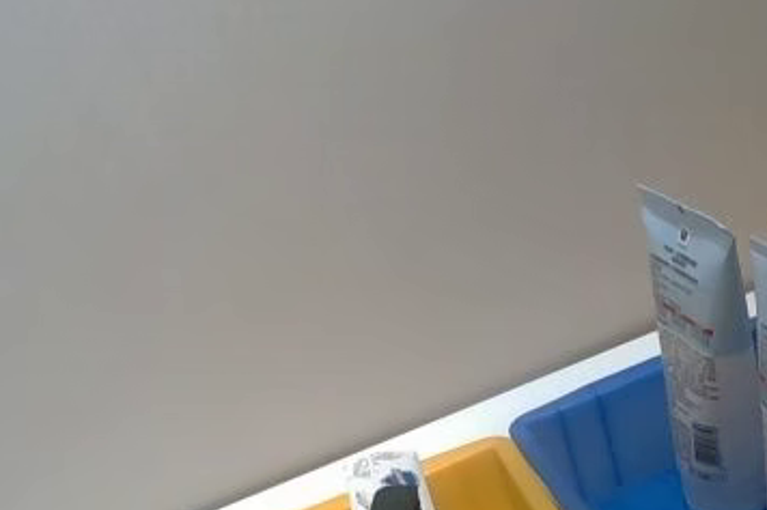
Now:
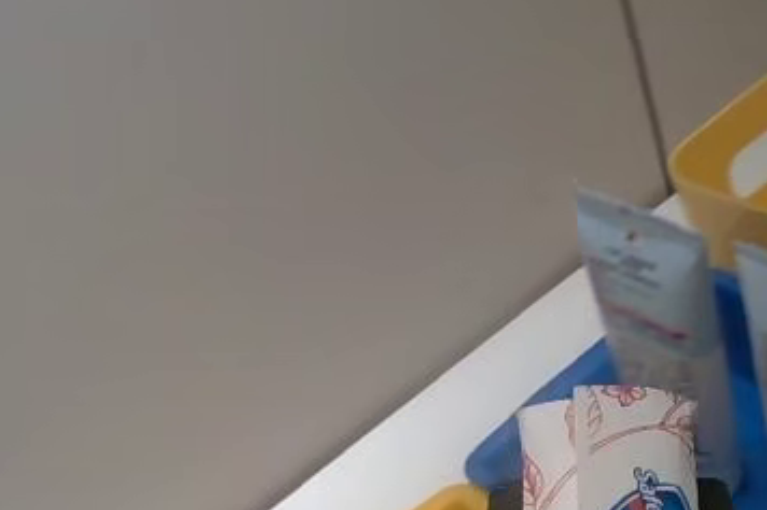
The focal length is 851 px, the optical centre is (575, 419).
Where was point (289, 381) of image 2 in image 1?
[411, 343]
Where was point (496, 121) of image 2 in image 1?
[652, 167]
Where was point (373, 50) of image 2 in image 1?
[552, 80]
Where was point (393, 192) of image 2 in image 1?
[542, 205]
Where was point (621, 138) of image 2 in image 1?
out of view
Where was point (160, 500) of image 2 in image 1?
[277, 409]
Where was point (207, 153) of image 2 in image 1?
[391, 131]
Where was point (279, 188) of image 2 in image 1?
[443, 175]
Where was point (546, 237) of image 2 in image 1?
hidden
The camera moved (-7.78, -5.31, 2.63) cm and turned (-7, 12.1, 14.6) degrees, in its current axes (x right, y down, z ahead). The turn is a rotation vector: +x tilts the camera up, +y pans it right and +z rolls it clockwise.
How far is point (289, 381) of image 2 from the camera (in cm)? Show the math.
Match in image 1: (411, 343)
Lens distortion: small
Corrected for the turn = (411, 343) rotated by (7, -12.1, -14.6) degrees = (182, 300)
Parallax in x = 182 - 289 = -107 px
Pixels from centre = 182 - 575 = -393 px
Depth = (focal length * move right - pixels from centre * move ahead) / parallax = (851 * (-7.78) - (-393) * 2.63) / (-107) = (-6620.78 - (-1033.59)) / (-107) = -5587.19 / (-107) = 52.2 cm
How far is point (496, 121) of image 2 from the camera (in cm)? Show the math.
Match in image 1: (652, 167)
Lens distortion: small
Corrected for the turn = (652, 167) rotated by (7, -12.1, -14.6) degrees = (389, 58)
Parallax in x = 389 - 496 = -107 px
Pixels from centre = 389 - 575 = -186 px
Depth = (focal length * move right - pixels from centre * move ahead) / parallax = (851 * (-7.78) - (-186) * 2.63) / (-107) = (-6620.78 - (-489.18)) / (-107) = -6131.6 / (-107) = 57.3 cm
